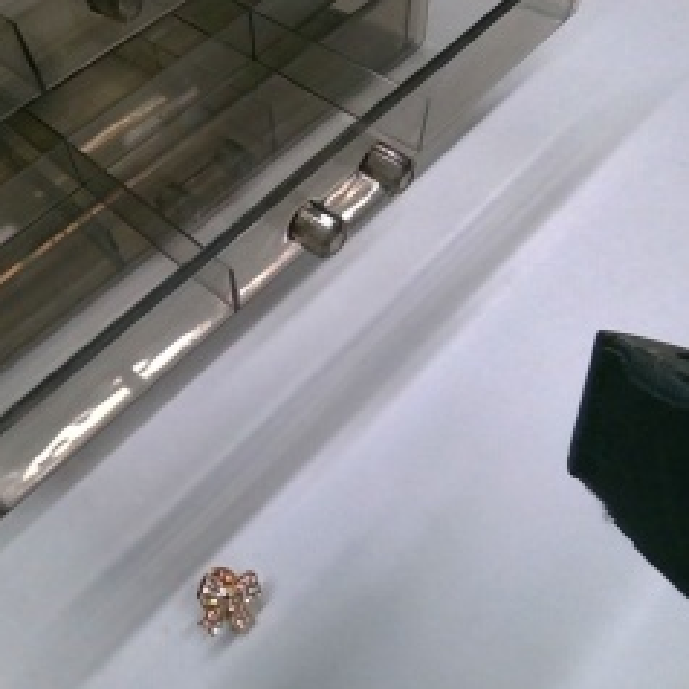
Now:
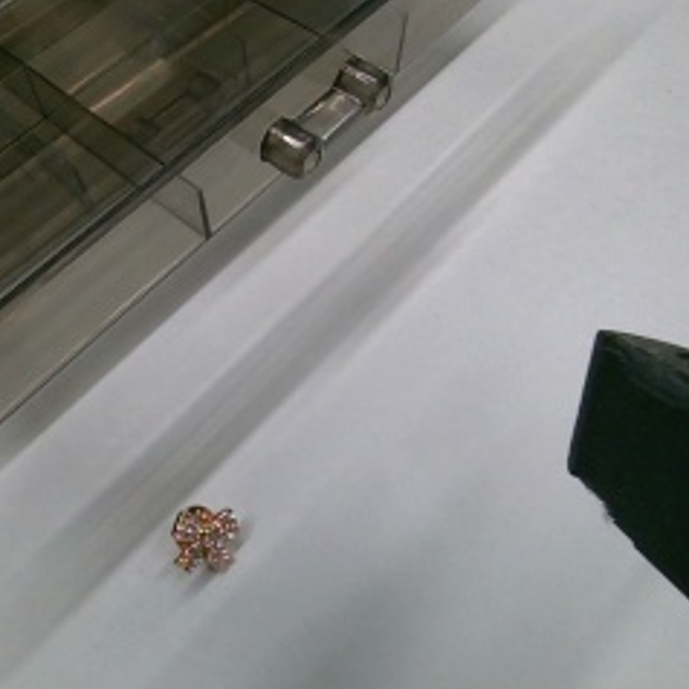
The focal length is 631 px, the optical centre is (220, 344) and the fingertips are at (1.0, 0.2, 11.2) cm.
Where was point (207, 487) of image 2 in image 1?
[231, 548]
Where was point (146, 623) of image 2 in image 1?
[170, 683]
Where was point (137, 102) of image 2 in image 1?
[169, 169]
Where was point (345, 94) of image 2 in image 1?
[370, 177]
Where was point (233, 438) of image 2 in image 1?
[256, 500]
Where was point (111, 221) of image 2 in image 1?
[153, 300]
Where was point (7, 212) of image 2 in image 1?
[46, 270]
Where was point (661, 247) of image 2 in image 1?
[676, 321]
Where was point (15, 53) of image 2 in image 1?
[60, 130]
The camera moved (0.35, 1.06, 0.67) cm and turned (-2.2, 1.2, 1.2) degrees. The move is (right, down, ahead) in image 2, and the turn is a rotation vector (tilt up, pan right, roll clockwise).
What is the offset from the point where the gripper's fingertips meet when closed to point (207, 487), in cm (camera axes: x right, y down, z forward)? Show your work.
In image 1: (231, 548)
Lens distortion: small
With the camera's turn undone = (231, 548) rotated by (2.2, -1.2, -1.2) degrees = (222, 521)
Parallax in y = 521 − 487 = 34 px
Pixels from centre = 521 − 344 = 177 px
Depth = (focal length × move down − pixels from centre × move ahead) ÷ parallax = (631 × 1.06 − 177 × 0.67) ÷ 34 = (668.86 − 118.59) ÷ 34 = 550.27 ÷ 34 = 16.2 cm
Right of the camera = (x − centre x) × depth ÷ focal length = (207 − 220) × 16.2 ÷ 631 = -0.3 cm
Down from the camera = (y − centre y) × depth ÷ focal length = (487 − 344) × 16.2 ÷ 631 = 3.7 cm
From the fingertips = (right, down, depth) − fingertips = (-0.3, 3.7, 16.2) − (1.0, 0.2, 11.2) = (-1.3, 3.5, 5.0) cm
Between the fingers? no
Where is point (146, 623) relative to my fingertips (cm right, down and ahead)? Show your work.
In image 1: (170, 683)
Lens distortion: small
With the camera's turn undone = (170, 683) rotated by (2.2, -1.2, -1.2) degrees = (165, 654)
Parallax in y = 654 − 623 = 31 px
Pixels from centre = 654 − 344 = 310 px
Depth = (focal length × move down − pixels from centre × move ahead) ÷ parallax = (631 × 1.06 − 310 × 0.67) ÷ 31 = (668.86 − 207.7) ÷ 31 = 461.16 ÷ 31 = 14.9 cm
Right of the camera = (x − centre x) × depth ÷ focal length = (146 − 220) × 14.9 ÷ 631 = -1.7 cm
Down from the camera = (y − centre y) × depth ÷ focal length = (623 − 344) × 14.9 ÷ 631 = 6.6 cm
From the fingertips = (right, down, depth) − fingertips = (-1.7, 6.6, 14.9) − (1.0, 0.2, 11.2) = (-2.7, 6.4, 3.7) cm
Between the fingers? no
